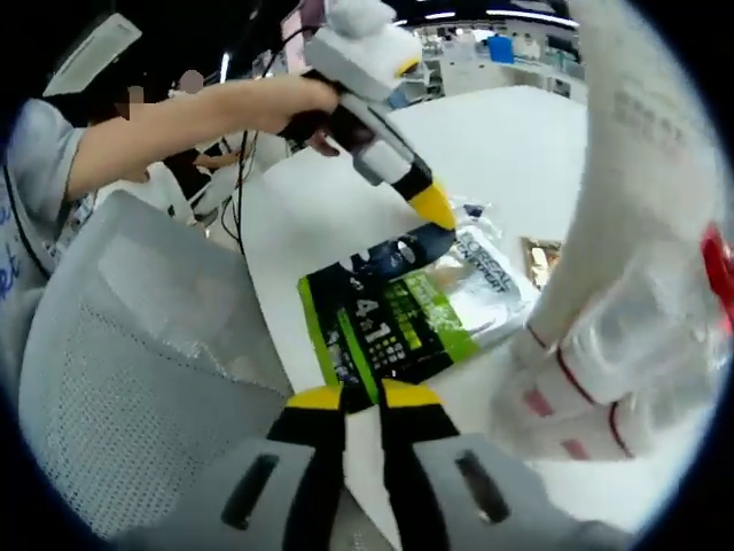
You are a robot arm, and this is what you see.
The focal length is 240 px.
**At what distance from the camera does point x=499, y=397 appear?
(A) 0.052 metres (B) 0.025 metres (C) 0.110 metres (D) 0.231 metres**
(C)

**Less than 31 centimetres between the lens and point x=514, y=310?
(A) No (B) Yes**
(B)

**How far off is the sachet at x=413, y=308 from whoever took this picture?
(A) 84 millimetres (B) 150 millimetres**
(B)

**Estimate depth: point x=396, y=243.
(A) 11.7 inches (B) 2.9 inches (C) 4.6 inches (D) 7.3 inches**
(D)

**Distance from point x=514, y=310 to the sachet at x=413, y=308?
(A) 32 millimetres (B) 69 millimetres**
(B)

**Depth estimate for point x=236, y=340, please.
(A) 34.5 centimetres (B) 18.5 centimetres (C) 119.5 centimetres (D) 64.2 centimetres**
(B)

